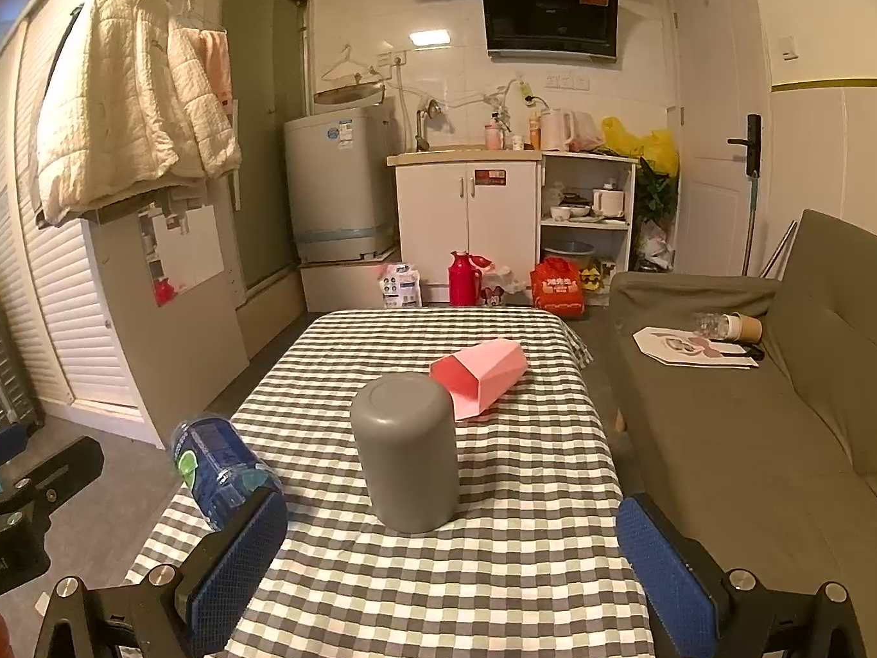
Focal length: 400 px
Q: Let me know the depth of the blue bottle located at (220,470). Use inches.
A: Approximately 9.5 in.
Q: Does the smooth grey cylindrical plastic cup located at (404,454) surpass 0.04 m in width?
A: Yes.
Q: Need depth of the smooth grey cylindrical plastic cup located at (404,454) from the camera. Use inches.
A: Approximately 9.4 in.
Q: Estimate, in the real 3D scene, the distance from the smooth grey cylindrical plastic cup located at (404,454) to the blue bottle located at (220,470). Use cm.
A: Approximately 13.7 cm.
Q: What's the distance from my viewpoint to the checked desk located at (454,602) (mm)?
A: Approximately 225 mm.
